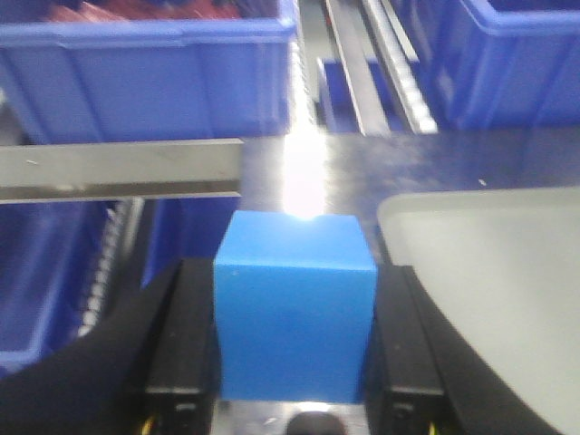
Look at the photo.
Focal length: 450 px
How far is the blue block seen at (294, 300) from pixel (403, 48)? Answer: The distance separating the blue block seen at (294, 300) and pixel (403, 48) is roughly 0.731 meters.
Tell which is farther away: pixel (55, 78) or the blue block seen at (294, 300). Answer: Of the two, pixel (55, 78) and the blue block seen at (294, 300), the farther is pixel (55, 78).
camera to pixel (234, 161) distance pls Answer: The distance from the camera to pixel (234, 161) is 0.557 meters.
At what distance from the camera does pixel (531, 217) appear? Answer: Pixel (531, 217) has a depth from the camera of 0.413 meters.
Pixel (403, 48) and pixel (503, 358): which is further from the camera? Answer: Of pixel (403, 48) and pixel (503, 358), the camera is farther from pixel (403, 48).
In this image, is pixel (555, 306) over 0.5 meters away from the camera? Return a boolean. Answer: False
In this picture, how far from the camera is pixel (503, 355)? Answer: Relative to the camera, pixel (503, 355) sits at a depth of 0.304 meters.
